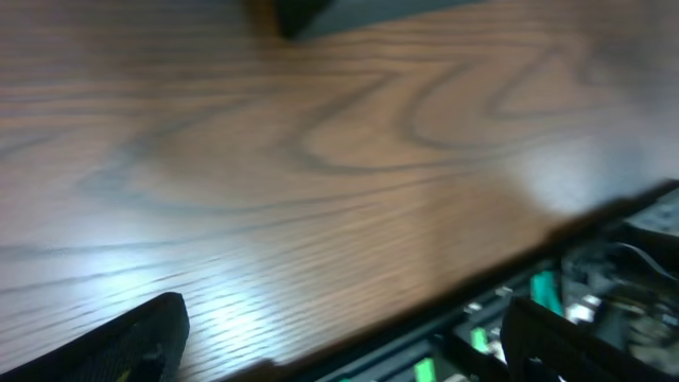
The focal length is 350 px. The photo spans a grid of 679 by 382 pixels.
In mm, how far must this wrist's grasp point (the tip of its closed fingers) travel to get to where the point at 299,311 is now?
179

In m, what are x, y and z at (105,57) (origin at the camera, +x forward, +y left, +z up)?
(0.188, 0.131, 0.074)

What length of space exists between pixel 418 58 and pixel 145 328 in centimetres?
26.3

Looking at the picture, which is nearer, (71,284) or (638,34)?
(71,284)

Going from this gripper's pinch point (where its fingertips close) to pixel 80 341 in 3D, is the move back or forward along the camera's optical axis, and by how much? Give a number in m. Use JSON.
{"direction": "back", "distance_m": 0.030}

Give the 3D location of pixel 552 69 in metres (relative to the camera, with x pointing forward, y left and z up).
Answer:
(0.343, -0.211, 0.123)

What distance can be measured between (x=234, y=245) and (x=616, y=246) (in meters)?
0.405

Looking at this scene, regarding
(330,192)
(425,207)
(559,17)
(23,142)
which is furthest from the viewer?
(559,17)

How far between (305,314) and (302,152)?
0.407 feet

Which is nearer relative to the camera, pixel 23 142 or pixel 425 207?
pixel 23 142

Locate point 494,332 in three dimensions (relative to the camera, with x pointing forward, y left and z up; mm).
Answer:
(330, -147, -136)

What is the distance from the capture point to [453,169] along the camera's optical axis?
306mm

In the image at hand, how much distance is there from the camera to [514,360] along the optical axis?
3.48 inches

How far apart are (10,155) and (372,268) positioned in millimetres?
240

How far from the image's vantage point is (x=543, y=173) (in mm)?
359

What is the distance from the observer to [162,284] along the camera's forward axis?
219 millimetres

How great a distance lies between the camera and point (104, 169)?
0.642ft

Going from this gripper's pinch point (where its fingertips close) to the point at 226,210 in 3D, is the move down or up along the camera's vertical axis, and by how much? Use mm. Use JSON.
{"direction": "up", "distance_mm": 21}

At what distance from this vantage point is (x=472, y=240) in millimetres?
329

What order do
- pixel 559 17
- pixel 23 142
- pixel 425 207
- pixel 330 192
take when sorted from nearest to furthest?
pixel 23 142 → pixel 330 192 → pixel 425 207 → pixel 559 17

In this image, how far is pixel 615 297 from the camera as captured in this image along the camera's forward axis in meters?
0.380

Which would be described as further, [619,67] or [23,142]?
[619,67]

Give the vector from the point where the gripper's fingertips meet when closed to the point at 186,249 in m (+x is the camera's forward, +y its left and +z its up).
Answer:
(0.126, 0.100, -0.004)

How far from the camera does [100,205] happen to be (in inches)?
7.79

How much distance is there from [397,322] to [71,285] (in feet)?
0.785

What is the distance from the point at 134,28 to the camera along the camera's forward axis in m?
0.192

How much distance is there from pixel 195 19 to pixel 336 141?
118mm
